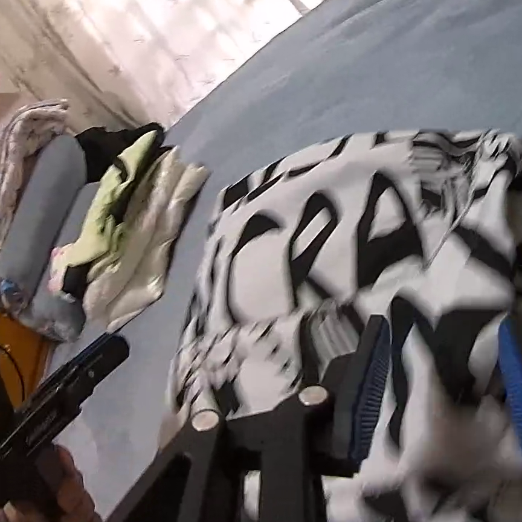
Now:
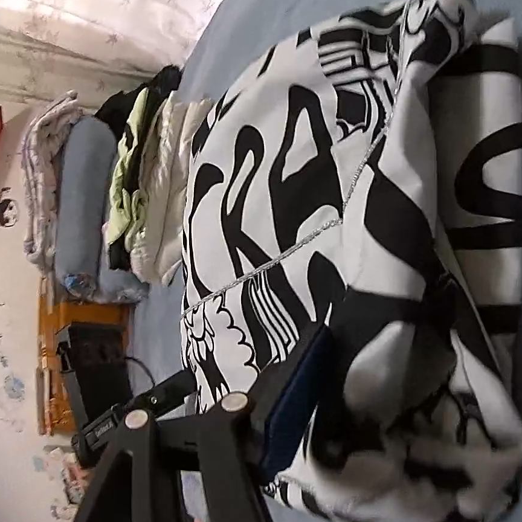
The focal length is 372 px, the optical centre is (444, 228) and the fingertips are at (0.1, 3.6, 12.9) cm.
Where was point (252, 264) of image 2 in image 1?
[319, 300]
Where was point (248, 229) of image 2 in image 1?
[323, 270]
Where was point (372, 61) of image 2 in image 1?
[447, 172]
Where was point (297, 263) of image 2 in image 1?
[375, 301]
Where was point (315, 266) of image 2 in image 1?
[395, 305]
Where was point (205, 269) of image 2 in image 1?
[251, 299]
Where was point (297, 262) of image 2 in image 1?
[375, 300]
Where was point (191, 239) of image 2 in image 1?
[231, 273]
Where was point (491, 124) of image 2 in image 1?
out of view
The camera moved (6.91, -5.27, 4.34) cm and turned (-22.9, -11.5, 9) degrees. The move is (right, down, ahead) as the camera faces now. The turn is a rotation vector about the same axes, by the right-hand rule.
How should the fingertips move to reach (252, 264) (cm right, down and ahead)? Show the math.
Match in image 1: (319, 300)
Lens distortion: too large to triangulate
Estimated depth: about 17.1 cm
Right of the camera: about -9.8 cm
Down from the camera: about 1.9 cm
Offset = (right, down, depth) - fingertips = (-9.8, 1.9, 17.1) - (0.1, 3.6, 12.9) = (-9.9, -1.7, 4.2) cm
Between the fingers? no
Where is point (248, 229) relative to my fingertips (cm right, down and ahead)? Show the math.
Match in image 1: (323, 270)
Lens distortion: too large to triangulate
Estimated depth: about 17.6 cm
Right of the camera: about -10.3 cm
Down from the camera: about 0.1 cm
Offset = (right, down, depth) - fingertips = (-10.3, 0.1, 17.6) - (0.1, 3.6, 12.9) = (-10.4, -3.5, 4.7) cm
Between the fingers? no
